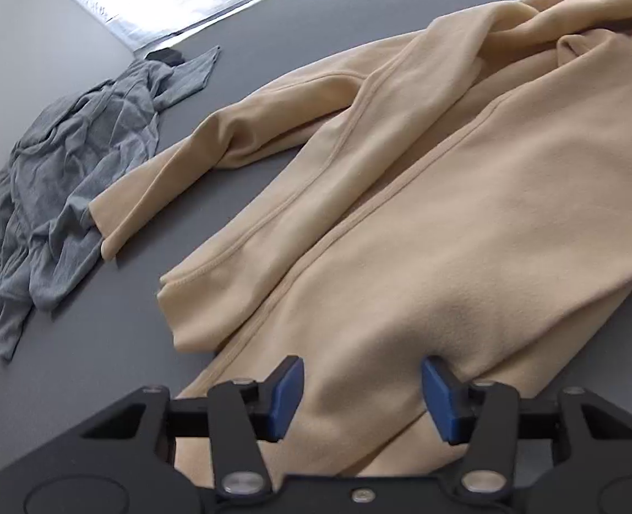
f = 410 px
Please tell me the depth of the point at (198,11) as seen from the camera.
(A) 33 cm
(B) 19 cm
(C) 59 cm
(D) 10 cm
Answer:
C
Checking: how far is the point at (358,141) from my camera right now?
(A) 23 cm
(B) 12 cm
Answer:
A
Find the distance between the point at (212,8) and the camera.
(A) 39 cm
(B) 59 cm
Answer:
B
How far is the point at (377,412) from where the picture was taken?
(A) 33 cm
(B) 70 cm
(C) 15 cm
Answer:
C
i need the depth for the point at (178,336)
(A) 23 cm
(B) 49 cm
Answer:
A
